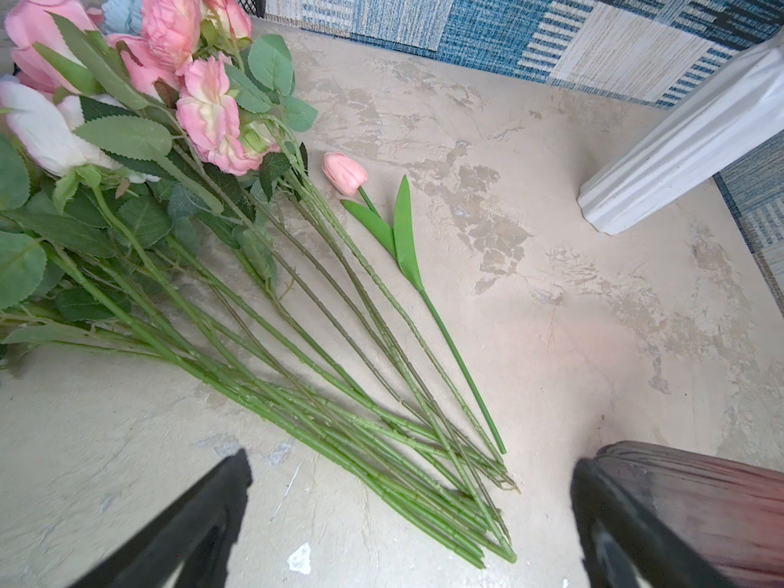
To make space for a caption beside the red vase at pixel 777,515, away from the flowers at pixel 209,119, should the image be padded on the left or right edge? Format: JSON

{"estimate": "right"}

Which edge should a side-to-side scan start from, left or right, if the flowers at pixel 209,119 is meant to come ahead of the red vase at pixel 777,515? Format: JSON

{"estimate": "left"}

